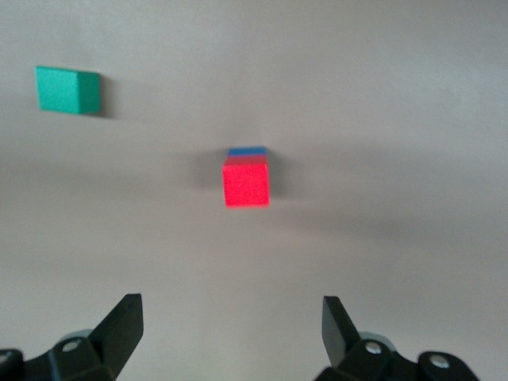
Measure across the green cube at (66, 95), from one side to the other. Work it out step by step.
Physical size ≈ 4.9 cm
Edge pixels: (65, 112), (70, 69)
Size in the image = √((70 − 65)² + (112 − 69)²) = 43 px
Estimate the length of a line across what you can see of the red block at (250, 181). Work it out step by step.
Physical size ≈ 4.9 cm
Edge pixels: (223, 181), (268, 181)
Size in the image = 268 − 223 = 45 px
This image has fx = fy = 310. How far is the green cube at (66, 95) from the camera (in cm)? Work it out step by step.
Distance from the camera = focal length × physical size ÷ size in the image = 310 × 4.9 ÷ 43 = 35.3 cm
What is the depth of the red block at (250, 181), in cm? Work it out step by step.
Distance from the camera = focal length × physical size ÷ size in the image = 310 × 4.9 ÷ 45 = 33.8 cm
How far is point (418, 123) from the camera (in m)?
0.405
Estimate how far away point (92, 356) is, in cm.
10.4
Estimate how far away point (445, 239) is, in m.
0.458
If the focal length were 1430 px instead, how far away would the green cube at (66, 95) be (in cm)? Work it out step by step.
Distance from the camera = focal length × physical size ÷ size in the image = 1430 × 4.9 ÷ 43 = 163.0 cm
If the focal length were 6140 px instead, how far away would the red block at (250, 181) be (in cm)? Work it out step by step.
Distance from the camera = focal length × physical size ÷ size in the image = 6140 × 4.9 ÷ 45 = 668.6 cm
